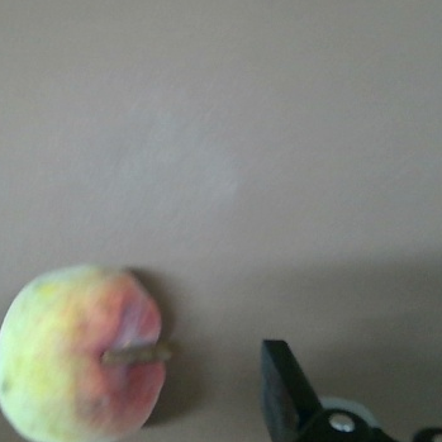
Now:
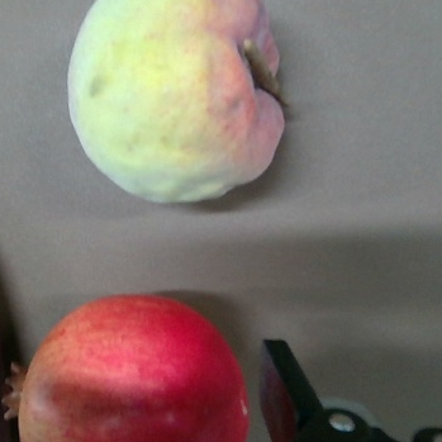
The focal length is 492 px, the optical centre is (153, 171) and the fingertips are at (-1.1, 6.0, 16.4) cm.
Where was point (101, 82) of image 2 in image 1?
[8, 384]
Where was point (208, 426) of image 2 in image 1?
out of view
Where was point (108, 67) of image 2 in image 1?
[11, 374]
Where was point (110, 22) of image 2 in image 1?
[14, 337]
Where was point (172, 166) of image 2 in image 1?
out of view
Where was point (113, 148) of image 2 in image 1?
[22, 427]
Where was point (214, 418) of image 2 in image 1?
out of view
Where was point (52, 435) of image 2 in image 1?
out of view
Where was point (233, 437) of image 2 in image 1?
out of view
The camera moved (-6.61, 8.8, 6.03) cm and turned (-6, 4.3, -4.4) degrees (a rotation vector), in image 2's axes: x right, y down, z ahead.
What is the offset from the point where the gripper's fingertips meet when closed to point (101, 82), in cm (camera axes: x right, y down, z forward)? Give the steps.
Match in image 1: (8, 384)
Lens distortion: small
With the camera's turn undone = (8, 384) rotated by (6, -4.3, 4.4) degrees = (-41, 317)
Disparity in y = 317 - 82 = 235 px
Pixels from centre = 317 - 171 = 146 px
Depth = (focal length · move down - pixels from centre · move ahead) / disparity = (492 · 8.8 - 146 · 6.03) / 235 = (4329.6 - 880.38) / 235 = 3449.22 / 235 = 14.7 cm
Right of the camera = (x - centre x) · depth / focal length = (101 - 153) · 14.7 / 492 = -1.6 cm
Down from the camera = (y - centre y) · depth / focal length = (82 - 171) · 14.7 / 492 = -2.7 cm
Offset = (right, down, depth) - fingertips = (-1.6, -2.7, 14.7) - (-1.1, 6.0, 16.4) = (-0.5, -8.7, -1.7) cm
Between the fingers? no
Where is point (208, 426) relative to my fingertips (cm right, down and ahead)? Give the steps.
Match in image 1: out of view, so can't triangulate
Depth by eye ≈ 15.2 cm
Right of the camera = (x - centre x) · depth / focal length = (208 - 153) · 15.2 / 492 = 1.7 cm
Down from the camera = (y - centre y) · depth / focal length = (426 - 171) · 15.2 / 492 = 7.9 cm
Offset = (right, down, depth) - fingertips = (1.7, 7.9, 15.2) - (-1.1, 6.0, 16.4) = (2.8, 1.9, -1.2) cm
Between the fingers? no
